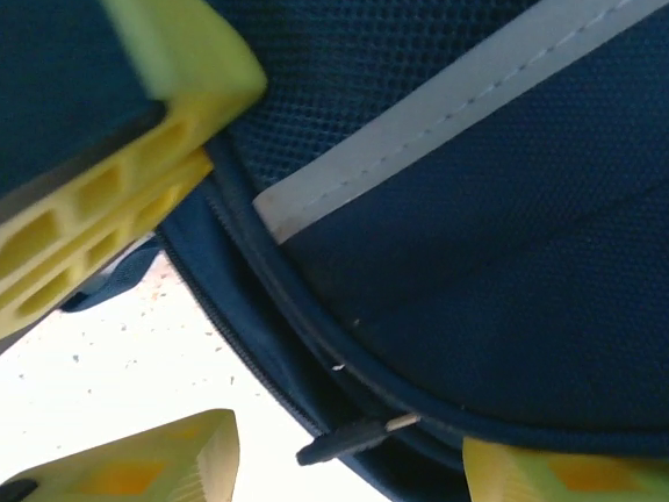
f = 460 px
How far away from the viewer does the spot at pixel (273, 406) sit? The camera is separated from the spot at pixel (273, 406) by 18.8cm.
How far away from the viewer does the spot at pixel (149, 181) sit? The camera is separated from the spot at pixel (149, 181) by 6.8cm.
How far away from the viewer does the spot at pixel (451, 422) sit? The camera is separated from the spot at pixel (451, 422) by 7.6cm.
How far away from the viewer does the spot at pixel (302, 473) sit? The camera is separated from the spot at pixel (302, 473) by 18.5cm.
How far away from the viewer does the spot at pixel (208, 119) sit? The camera is separated from the spot at pixel (208, 119) by 6.8cm.
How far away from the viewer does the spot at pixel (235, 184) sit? The camera is separated from the spot at pixel (235, 184) by 8.0cm.
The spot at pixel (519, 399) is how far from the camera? From where the picture was taken, the spot at pixel (519, 399) is about 7.2cm away.
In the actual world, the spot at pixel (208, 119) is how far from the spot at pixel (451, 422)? The straight-line distance between the spot at pixel (208, 119) and the spot at pixel (451, 422) is 6.2cm.
